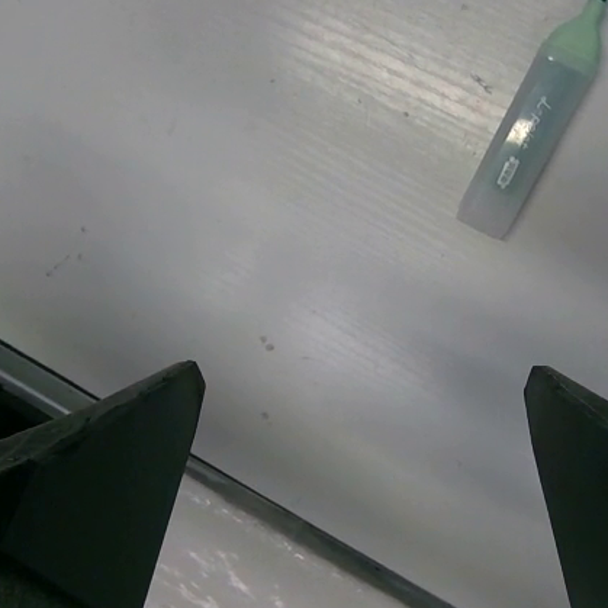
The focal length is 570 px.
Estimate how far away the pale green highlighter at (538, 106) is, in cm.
23.4
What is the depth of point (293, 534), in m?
0.31
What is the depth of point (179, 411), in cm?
13.7
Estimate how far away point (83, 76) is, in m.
0.28
